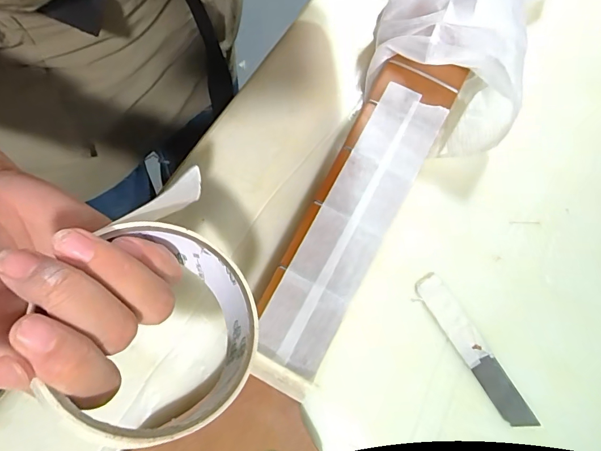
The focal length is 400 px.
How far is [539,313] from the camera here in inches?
10.31

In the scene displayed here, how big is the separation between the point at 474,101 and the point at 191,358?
0.261 meters

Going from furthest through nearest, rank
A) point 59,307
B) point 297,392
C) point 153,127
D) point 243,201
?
point 153,127, point 243,201, point 297,392, point 59,307

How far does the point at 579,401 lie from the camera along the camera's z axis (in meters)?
0.239

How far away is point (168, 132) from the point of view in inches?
20.67

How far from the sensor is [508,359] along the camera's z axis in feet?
0.814

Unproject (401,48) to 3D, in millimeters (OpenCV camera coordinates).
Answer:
(66, -116, 263)

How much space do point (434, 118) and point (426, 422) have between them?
0.641 feet

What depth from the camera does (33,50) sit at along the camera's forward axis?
343 mm

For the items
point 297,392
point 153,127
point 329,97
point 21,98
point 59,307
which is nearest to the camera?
point 59,307

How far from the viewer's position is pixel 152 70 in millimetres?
434

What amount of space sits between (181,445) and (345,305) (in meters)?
0.114

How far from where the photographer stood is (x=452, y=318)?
10.10 inches

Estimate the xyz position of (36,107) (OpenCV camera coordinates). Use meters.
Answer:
(-0.237, -0.106, 0.360)

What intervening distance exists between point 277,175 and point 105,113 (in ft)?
0.820

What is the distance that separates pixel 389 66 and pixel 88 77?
289 millimetres

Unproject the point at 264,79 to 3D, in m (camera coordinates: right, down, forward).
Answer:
(-0.028, -0.112, 0.308)

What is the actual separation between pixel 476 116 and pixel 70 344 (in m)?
0.282

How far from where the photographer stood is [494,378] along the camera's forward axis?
245 mm

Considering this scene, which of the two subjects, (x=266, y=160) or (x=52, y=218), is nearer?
(x=52, y=218)

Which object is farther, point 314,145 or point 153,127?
point 153,127

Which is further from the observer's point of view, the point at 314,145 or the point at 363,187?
the point at 314,145

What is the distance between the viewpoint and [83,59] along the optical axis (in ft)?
1.237
